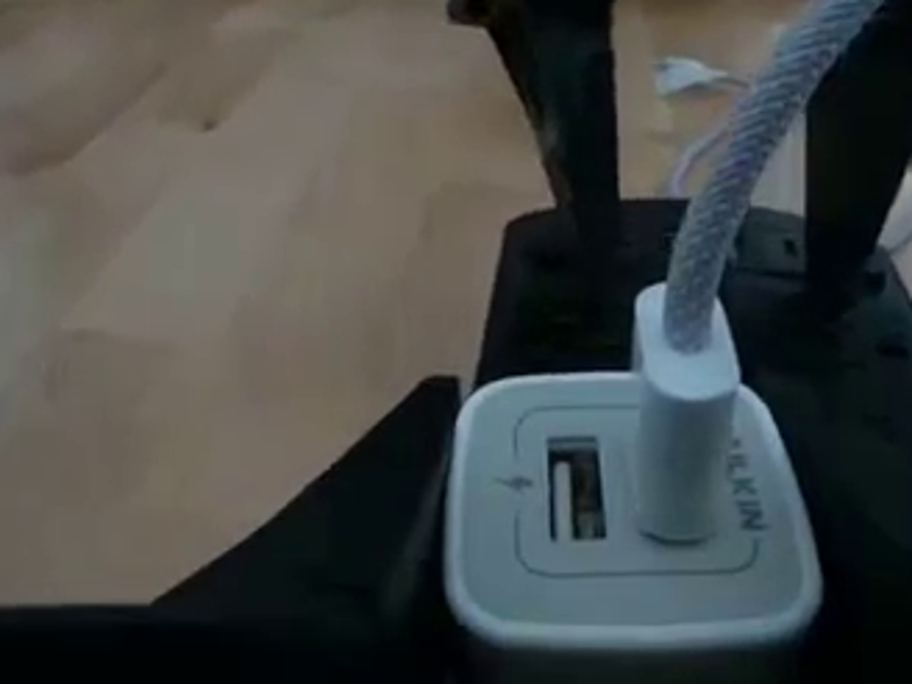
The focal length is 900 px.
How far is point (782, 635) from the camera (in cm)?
6.8
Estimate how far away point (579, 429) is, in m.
0.08
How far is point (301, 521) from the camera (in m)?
0.07
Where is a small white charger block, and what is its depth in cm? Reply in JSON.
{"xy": [632, 629], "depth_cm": 6.9}
